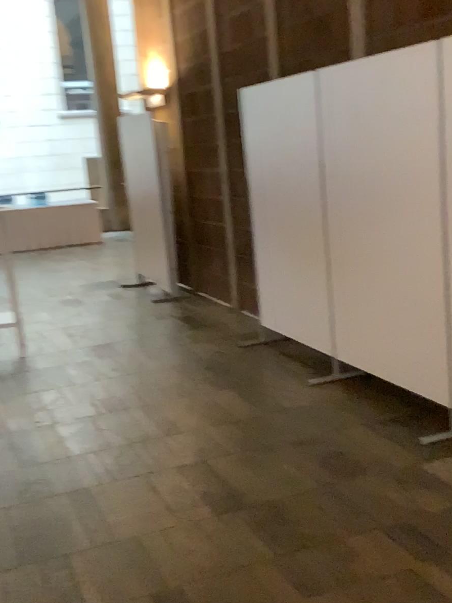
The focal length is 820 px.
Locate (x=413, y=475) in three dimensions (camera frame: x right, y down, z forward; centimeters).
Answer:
(84, 78, 366)

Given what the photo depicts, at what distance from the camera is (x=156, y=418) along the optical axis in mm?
4755

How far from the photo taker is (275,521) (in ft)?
11.0

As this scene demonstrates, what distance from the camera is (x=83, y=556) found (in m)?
3.23

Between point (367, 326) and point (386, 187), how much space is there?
0.88 meters

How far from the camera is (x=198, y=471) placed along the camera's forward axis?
3.94m

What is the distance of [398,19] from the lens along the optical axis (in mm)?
4377

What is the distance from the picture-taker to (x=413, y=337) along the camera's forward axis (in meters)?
4.31

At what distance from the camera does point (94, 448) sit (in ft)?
14.3

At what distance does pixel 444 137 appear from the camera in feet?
12.4

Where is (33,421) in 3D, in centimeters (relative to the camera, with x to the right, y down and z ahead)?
(-113, 71, 487)

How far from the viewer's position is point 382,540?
3.11 m

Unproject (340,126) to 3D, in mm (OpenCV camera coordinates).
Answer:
(657, -1005, 4660)
